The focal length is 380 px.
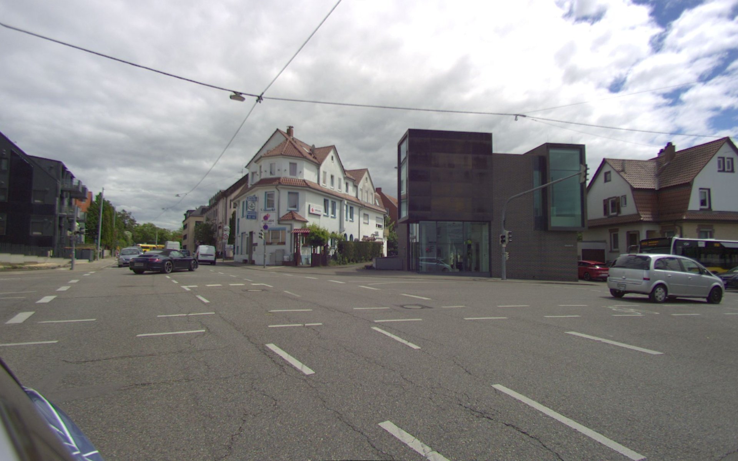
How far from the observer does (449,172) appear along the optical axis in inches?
1047

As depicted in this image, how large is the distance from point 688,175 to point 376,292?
29880mm

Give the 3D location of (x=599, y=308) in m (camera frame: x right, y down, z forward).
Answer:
(6.20, 2.02, 10.09)

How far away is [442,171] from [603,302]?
1597cm

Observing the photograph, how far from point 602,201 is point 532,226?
39.2 ft

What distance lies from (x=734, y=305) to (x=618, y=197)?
2303cm

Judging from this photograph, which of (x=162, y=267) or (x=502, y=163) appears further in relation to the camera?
(x=502, y=163)

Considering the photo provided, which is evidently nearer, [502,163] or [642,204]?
[502,163]

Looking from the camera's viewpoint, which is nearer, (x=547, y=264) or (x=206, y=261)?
(x=547, y=264)

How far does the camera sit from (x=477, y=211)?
87.3 feet

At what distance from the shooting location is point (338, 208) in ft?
142

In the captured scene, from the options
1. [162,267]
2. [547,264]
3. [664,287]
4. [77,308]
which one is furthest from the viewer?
[547,264]

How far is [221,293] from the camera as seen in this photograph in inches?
434

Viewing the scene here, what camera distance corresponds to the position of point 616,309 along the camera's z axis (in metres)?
10.1

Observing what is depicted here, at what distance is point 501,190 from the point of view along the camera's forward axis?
27450mm

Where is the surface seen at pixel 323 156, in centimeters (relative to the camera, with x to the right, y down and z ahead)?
(-429, -762, 4124)

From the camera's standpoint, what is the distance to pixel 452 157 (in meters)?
26.7

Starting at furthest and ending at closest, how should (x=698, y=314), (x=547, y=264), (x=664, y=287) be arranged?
1. (x=547, y=264)
2. (x=664, y=287)
3. (x=698, y=314)

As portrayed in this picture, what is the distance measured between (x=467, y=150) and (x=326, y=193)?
17.1m

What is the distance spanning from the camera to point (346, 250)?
120 ft

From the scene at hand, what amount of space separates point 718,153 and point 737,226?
5504mm

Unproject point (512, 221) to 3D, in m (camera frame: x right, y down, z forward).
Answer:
(10.68, -0.57, 27.38)

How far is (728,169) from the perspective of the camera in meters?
29.2
